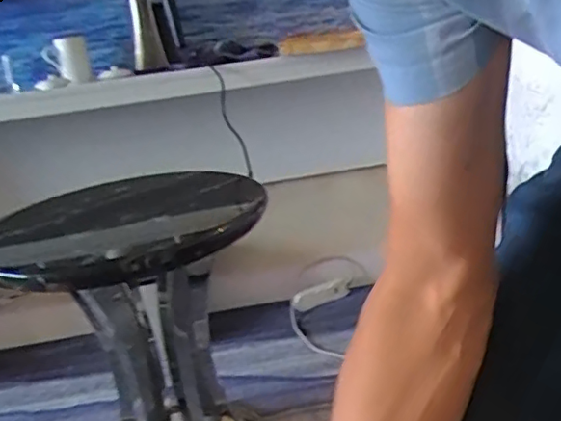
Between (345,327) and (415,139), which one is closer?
(415,139)

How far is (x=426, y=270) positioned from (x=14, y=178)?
87.4 centimetres

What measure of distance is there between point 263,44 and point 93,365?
934mm

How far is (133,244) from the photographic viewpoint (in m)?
1.345

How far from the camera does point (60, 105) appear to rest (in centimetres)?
100.0

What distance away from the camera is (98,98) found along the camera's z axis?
3.534ft

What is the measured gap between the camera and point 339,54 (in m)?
1.309

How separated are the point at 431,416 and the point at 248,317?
1.360 m

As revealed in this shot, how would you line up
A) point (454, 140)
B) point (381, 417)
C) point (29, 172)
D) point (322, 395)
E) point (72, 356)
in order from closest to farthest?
point (454, 140)
point (381, 417)
point (29, 172)
point (322, 395)
point (72, 356)

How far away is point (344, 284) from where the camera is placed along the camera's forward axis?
1.834 meters

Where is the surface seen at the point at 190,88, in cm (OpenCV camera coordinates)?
(-19.4, -26.4, 125.7)

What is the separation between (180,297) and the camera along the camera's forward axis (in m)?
1.252

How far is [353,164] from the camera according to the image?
1465 mm

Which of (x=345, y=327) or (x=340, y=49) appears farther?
(x=345, y=327)

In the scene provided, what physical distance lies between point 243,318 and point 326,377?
0.358 m

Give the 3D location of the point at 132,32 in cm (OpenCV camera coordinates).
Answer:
(-34.1, -41.1, 134.6)

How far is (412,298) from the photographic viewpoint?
39.9 centimetres

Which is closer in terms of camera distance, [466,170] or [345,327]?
[466,170]

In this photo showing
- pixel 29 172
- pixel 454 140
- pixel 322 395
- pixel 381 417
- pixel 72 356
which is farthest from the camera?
pixel 72 356

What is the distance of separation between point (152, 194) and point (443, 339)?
0.789 m

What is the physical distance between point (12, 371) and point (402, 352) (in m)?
1.565

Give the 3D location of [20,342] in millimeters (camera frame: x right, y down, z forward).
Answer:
(-793, 403, 1773)

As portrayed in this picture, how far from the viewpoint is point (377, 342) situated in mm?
408
